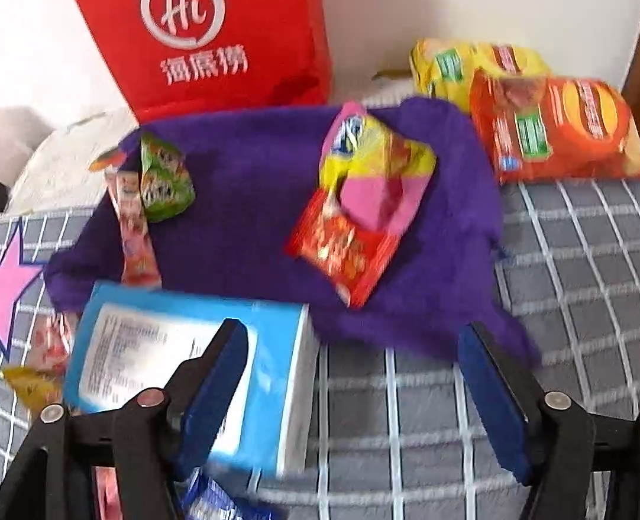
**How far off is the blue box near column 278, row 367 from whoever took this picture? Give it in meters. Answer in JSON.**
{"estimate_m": 0.177}

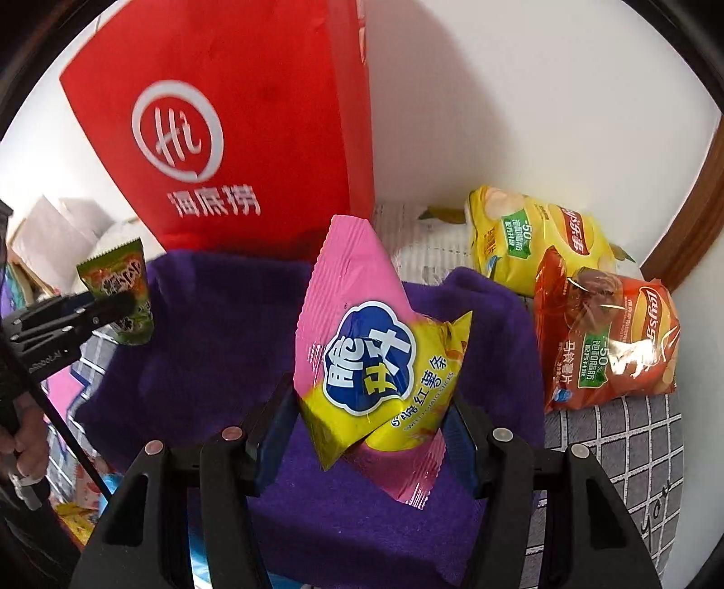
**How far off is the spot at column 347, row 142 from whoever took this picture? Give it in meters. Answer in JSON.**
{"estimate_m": 0.148}

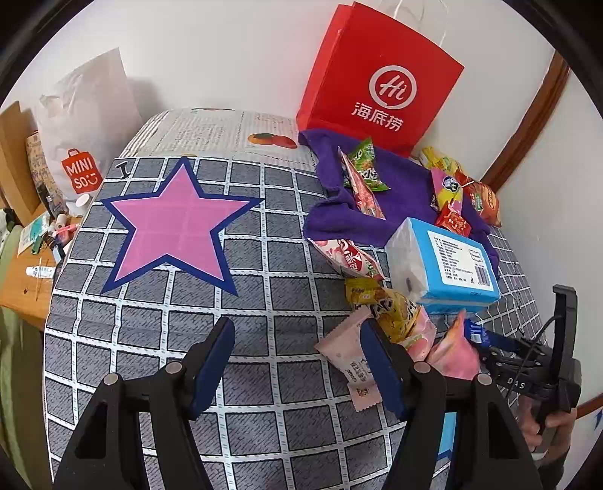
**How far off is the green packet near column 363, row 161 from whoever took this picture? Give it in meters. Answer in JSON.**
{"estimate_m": 0.296}

